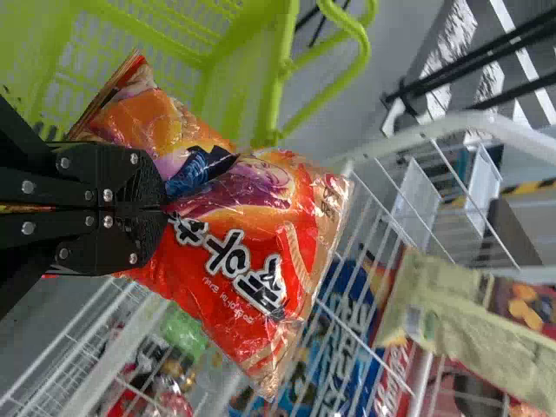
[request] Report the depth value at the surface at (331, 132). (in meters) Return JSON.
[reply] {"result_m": 1.959}
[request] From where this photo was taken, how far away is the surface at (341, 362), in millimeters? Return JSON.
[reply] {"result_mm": 421}
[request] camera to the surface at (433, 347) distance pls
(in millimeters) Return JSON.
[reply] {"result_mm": 370}
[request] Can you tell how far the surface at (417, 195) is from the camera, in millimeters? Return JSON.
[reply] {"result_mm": 2154}
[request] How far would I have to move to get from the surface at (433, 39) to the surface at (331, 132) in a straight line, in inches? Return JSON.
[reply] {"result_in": 62.6}
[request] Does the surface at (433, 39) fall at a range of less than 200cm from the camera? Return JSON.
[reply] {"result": false}
